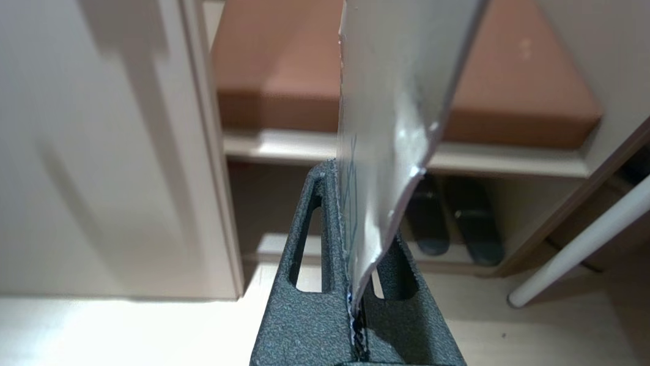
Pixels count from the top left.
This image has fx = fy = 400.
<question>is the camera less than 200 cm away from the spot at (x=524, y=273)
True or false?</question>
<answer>True.</answer>
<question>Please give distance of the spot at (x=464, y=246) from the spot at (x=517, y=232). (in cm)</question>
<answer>Approximately 12.6 cm.</answer>
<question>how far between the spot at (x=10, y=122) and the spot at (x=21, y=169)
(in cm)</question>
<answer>Approximately 10.0 cm.</answer>
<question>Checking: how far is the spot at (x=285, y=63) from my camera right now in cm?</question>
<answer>Approximately 69.0 cm.</answer>
